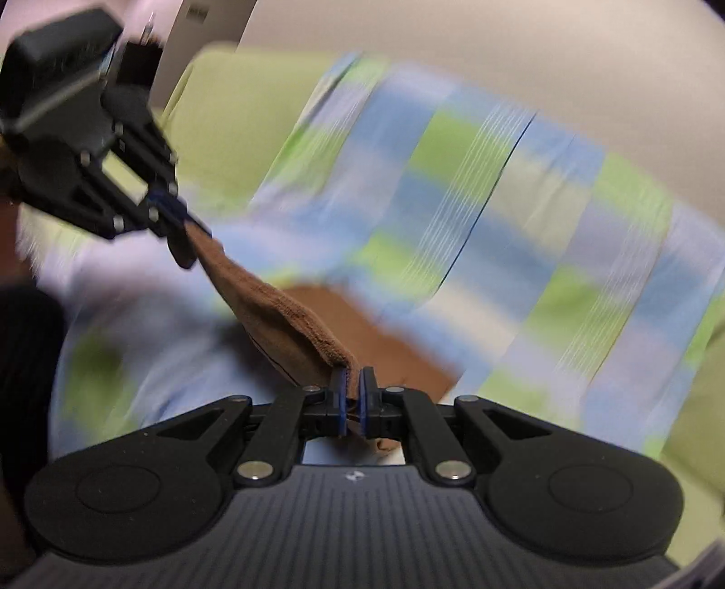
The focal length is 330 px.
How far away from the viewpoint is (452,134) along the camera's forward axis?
1.910 feet

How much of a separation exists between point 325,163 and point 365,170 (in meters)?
0.10

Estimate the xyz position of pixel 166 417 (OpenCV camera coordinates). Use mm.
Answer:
(-129, 87, 196)

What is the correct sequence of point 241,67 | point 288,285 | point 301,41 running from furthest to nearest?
point 301,41 > point 241,67 > point 288,285

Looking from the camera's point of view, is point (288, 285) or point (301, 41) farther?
point (301, 41)

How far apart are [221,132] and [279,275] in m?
0.74

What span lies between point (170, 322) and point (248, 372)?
0.279 feet

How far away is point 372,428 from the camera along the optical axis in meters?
0.09

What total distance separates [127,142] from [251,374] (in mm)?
201

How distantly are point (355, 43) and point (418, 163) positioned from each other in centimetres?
72.6

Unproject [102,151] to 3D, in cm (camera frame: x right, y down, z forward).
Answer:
(-16.6, -9.4, 16.5)

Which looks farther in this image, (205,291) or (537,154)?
(537,154)

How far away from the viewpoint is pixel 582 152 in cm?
48.5

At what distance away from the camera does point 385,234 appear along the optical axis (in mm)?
673

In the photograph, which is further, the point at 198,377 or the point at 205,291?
the point at 205,291

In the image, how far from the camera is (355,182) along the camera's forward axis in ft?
2.29

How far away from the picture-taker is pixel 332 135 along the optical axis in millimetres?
697

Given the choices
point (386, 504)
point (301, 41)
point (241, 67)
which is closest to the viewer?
point (386, 504)

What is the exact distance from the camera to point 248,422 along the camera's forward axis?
0.08 meters

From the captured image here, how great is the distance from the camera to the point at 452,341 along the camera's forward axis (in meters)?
0.42

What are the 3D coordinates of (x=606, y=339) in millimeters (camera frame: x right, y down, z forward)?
(453, 85, 475)

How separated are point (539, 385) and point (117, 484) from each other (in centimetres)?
47.0

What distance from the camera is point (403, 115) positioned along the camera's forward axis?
24.62 inches
